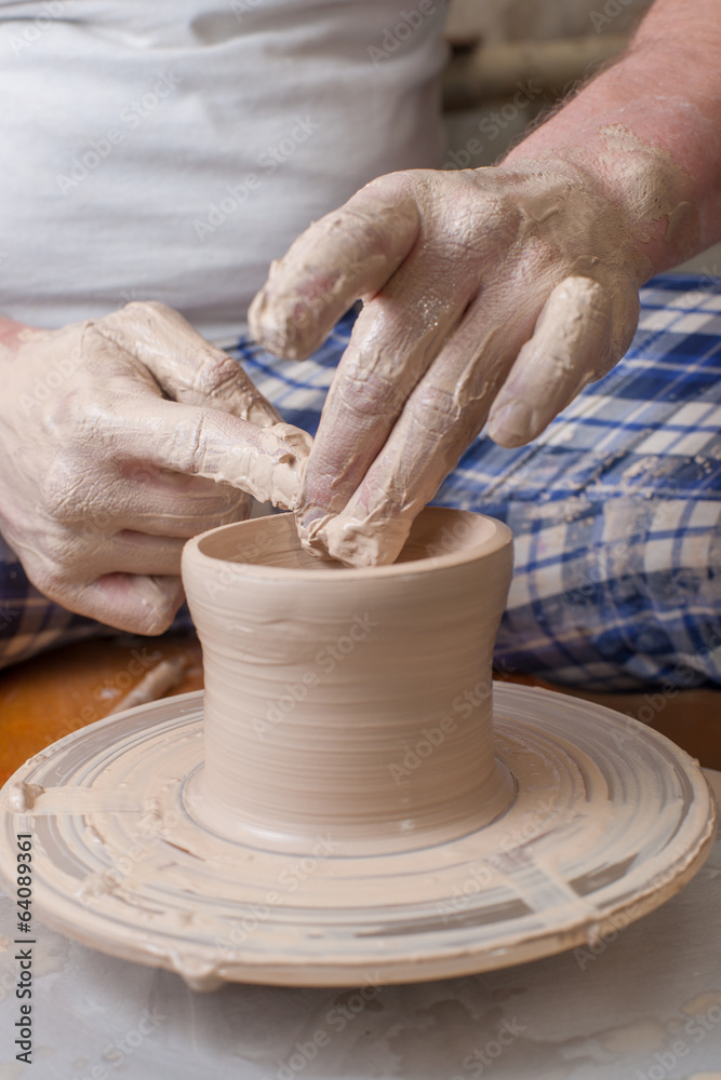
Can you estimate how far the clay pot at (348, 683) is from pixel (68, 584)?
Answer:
0.255 m
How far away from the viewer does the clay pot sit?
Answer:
0.535 m
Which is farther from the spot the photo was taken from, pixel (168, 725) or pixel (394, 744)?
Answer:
Pixel (168, 725)
